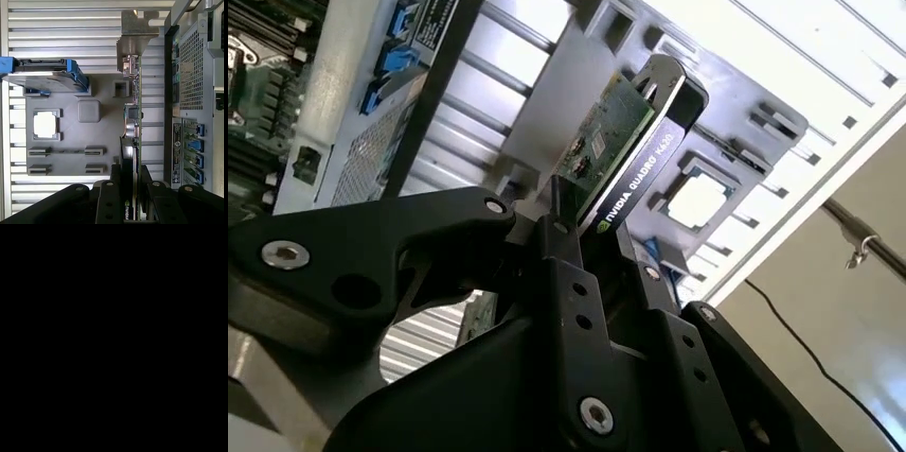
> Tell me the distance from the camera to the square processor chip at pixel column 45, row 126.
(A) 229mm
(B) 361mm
B
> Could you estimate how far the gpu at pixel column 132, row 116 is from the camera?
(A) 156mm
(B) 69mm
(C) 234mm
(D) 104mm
A
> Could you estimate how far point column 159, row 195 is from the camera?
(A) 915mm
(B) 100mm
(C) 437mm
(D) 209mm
B
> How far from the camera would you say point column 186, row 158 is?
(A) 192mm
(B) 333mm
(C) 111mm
B
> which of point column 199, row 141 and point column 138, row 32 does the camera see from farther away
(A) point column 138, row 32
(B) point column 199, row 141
B
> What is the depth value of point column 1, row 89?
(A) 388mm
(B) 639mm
A
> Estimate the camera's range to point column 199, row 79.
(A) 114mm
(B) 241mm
B
